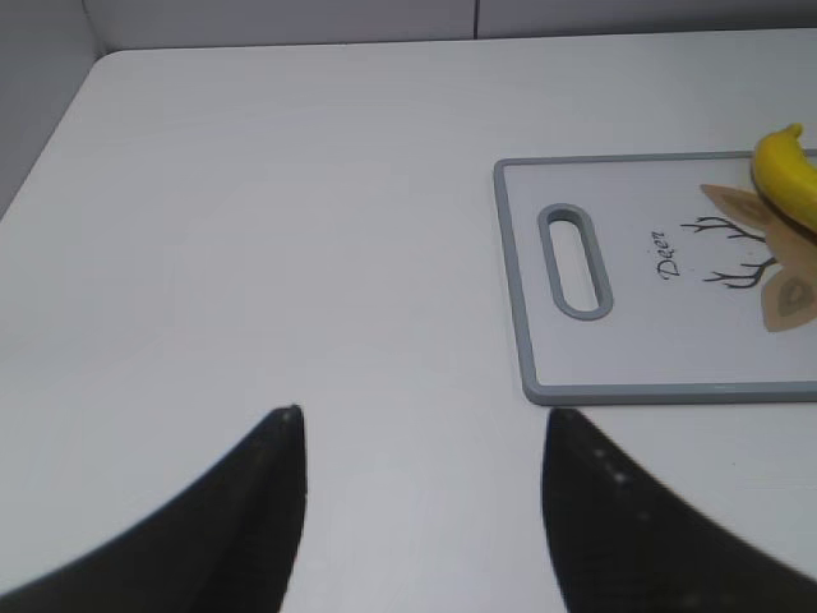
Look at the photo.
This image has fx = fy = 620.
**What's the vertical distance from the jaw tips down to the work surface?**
225 mm

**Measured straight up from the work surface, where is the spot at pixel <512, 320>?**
0 mm

